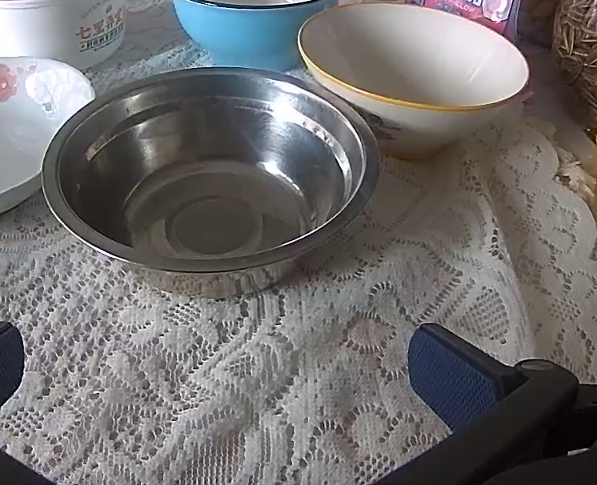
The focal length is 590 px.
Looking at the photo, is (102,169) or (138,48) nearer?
(102,169)

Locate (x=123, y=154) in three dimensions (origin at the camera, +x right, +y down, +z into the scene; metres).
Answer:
(-0.102, -0.052, 0.339)

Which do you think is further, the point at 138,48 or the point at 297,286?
the point at 138,48

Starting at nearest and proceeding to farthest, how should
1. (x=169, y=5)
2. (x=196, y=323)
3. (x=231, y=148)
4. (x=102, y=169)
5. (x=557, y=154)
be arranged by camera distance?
(x=196, y=323)
(x=102, y=169)
(x=231, y=148)
(x=557, y=154)
(x=169, y=5)

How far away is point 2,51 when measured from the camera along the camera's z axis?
1.462ft

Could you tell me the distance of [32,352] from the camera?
270mm

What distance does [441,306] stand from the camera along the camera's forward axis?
309mm

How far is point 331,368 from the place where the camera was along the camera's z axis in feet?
0.901

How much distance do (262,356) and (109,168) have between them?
0.144 metres

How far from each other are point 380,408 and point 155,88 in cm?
21.9

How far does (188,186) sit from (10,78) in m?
0.180

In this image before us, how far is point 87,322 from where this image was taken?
28.6 centimetres

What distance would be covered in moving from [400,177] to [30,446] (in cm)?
26.9

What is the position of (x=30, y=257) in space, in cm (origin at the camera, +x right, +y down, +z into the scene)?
(-15.0, 1.0, 31.2)

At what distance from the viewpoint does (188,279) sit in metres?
0.288

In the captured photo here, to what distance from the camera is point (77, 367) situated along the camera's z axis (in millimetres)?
266

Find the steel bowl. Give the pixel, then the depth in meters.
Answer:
(210, 174), 0.368 meters

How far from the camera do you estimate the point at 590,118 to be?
1.402 ft
